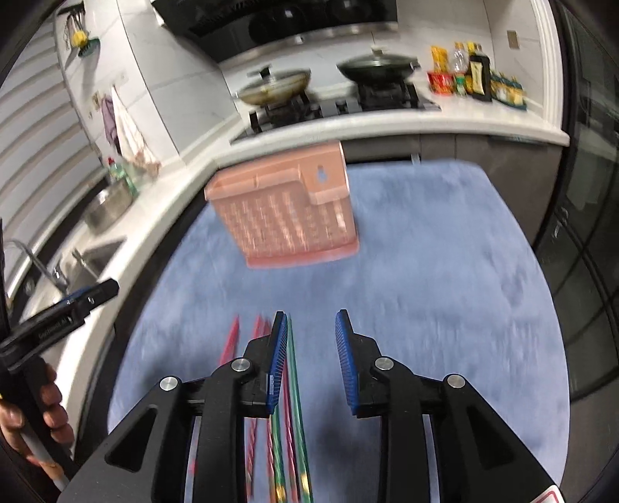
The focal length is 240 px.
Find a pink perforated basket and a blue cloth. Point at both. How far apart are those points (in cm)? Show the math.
Pink perforated basket: at (284, 208), depth ≈ 29.3 cm
Blue cloth: at (443, 281), depth ≈ 27.8 cm
Difference in the image plane ≈ 22.5 cm
Depth difference = 29.3 - 27.8 = 1.5 cm
Total distance = √(difference in the image plane² + depth difference²) = √(22.5² + 1.5²) = 22.5 cm
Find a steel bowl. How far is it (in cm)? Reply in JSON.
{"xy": [112, 201], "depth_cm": 60.8}
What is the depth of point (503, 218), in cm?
31.0
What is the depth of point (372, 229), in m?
0.372
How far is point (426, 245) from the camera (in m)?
0.324
